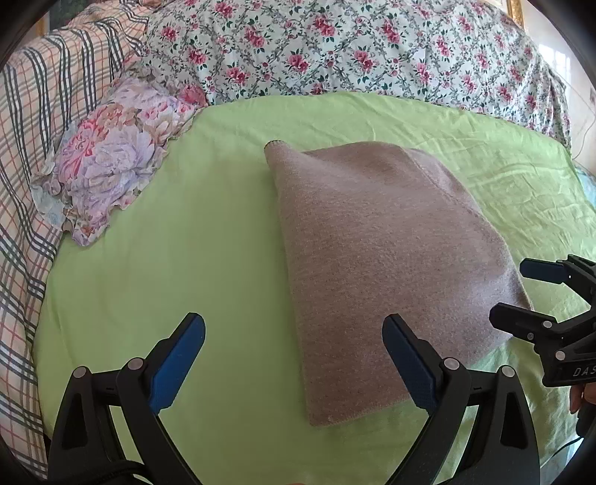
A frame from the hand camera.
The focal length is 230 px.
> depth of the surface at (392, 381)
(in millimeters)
122 mm
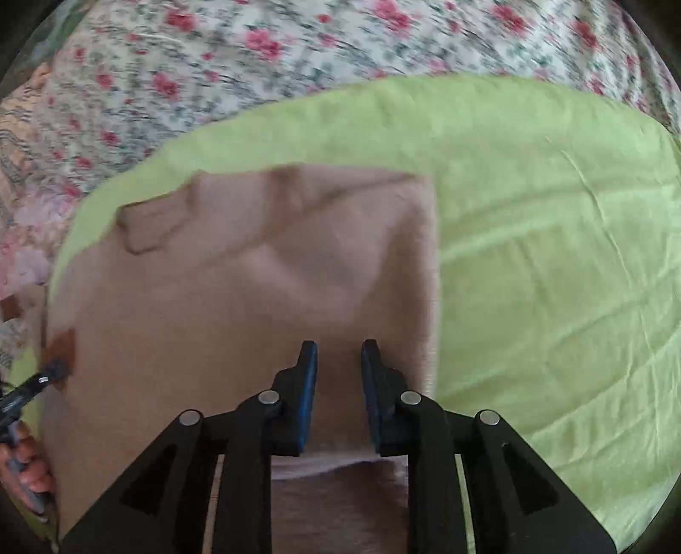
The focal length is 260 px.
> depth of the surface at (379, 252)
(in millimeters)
134 mm
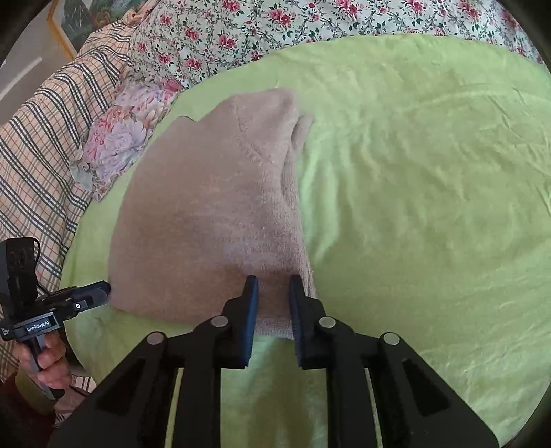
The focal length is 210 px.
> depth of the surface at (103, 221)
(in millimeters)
327 mm
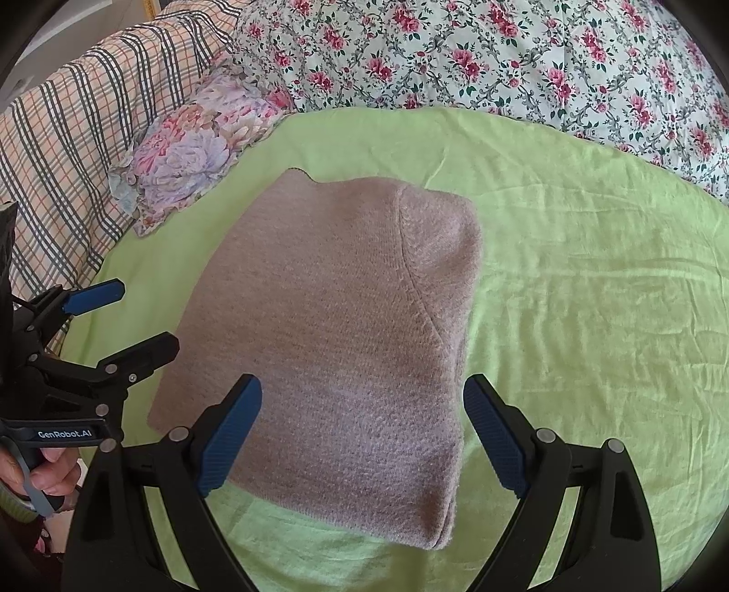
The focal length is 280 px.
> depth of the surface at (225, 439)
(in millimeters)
73 mm
